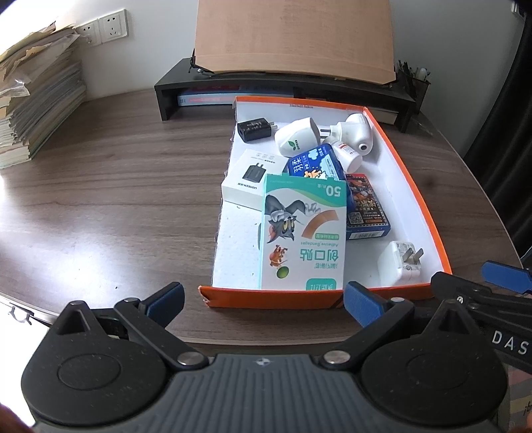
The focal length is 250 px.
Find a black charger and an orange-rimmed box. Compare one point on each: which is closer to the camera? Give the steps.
Black charger: at (259, 128), depth ≈ 35.8 cm
Orange-rimmed box: at (241, 265), depth ≈ 23.9 cm
Compare the depths: 23.9 < 35.8
Closer to the camera: orange-rimmed box
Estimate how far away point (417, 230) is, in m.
0.25
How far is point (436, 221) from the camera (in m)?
0.29
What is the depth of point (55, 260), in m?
0.23
